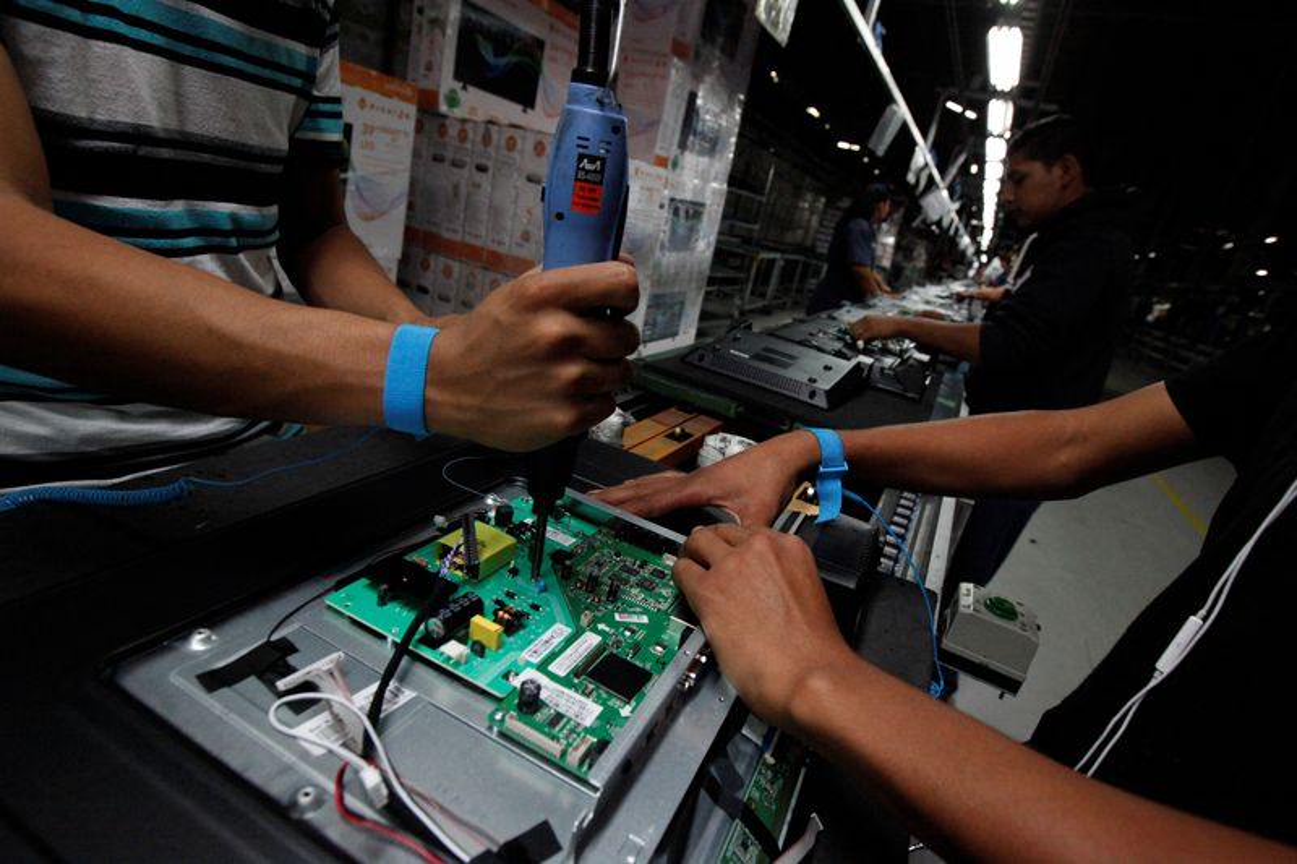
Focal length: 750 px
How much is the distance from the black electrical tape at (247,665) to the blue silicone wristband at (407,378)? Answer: roughly 0.175 metres
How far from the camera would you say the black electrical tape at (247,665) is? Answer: Close to 0.397 metres.
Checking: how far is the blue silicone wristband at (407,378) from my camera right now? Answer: Roughly 0.429 metres.
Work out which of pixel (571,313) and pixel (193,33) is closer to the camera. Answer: Pixel (571,313) sits closer.
